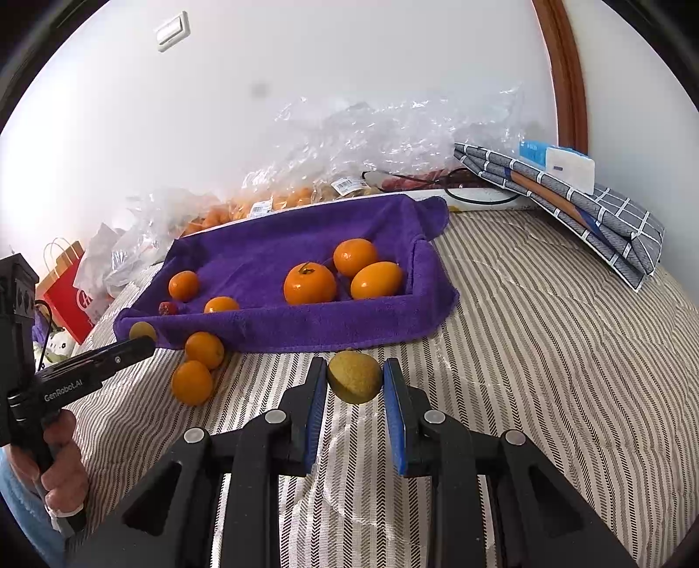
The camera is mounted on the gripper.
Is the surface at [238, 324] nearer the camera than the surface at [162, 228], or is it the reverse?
The surface at [238, 324]
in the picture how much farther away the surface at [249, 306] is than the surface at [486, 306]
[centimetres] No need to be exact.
5cm
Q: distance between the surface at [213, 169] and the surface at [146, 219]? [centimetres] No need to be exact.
20cm
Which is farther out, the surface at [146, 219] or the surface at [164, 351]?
The surface at [146, 219]
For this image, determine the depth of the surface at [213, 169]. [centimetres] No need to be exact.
48cm
